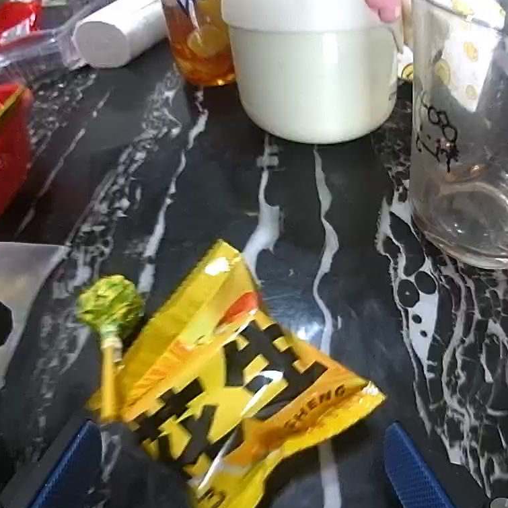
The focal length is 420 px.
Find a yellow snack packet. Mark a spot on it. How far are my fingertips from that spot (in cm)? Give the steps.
Where the fingertips would meet: at (246, 421), depth ≈ 12.9 cm
Yellow snack packet: at (219, 389), depth ≈ 12.1 cm
Forward = object depth - fingertip depth = 12.1 - 12.9 = -0.8 cm
Right of the fingertips ≈ -0.8 cm
Down from the fingertips ≈ -1.2 cm
Straight-line distance = sqrt(forward^2 + right^2 + down^2) = sqrt((-0.8)^2 + (-0.8)^2 + (-1.2)^2) = 1.6 cm
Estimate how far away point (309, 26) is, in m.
0.156
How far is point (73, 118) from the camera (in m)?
0.309
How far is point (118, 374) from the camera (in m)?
0.133
